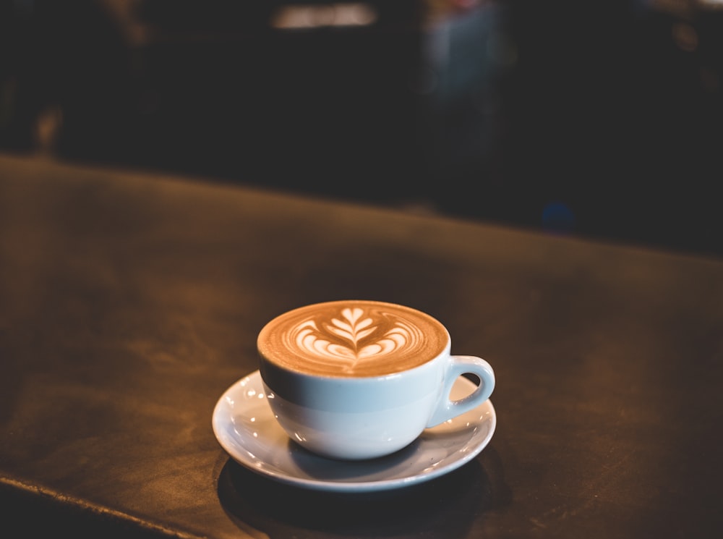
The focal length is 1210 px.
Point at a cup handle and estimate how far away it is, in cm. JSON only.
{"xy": [471, 399], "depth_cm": 67.7}
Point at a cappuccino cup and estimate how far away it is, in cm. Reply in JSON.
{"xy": [363, 376], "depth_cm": 63.1}
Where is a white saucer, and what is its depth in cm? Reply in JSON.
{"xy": [320, 472], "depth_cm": 65.2}
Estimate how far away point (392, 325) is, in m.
0.688
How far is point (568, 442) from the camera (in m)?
0.701
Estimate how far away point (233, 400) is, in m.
0.711
